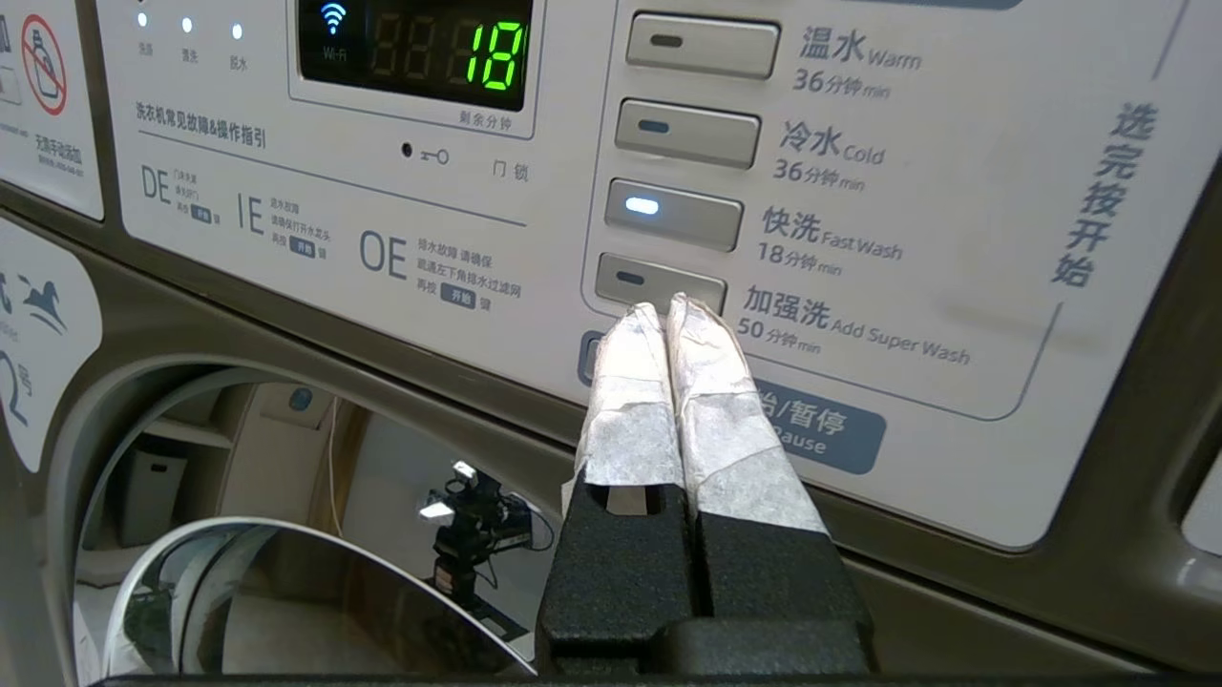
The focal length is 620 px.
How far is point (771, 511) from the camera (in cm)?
8.3
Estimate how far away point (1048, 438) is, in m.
0.126
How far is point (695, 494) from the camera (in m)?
0.087
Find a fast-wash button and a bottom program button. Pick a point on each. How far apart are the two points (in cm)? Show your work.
Fast-wash button: at (674, 212), depth ≈ 14.6 cm
Bottom program button: at (641, 279), depth ≈ 15.4 cm
Offset in the image plane ≈ 1.7 cm
Depth offset = 15.4 - 14.6 = 0.8 cm
Total distance = √(offset in the image plane² + depth offset²) = √(1.7² + 0.8²) = 1.9 cm
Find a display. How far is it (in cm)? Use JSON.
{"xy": [495, 52], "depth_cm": 15.4}
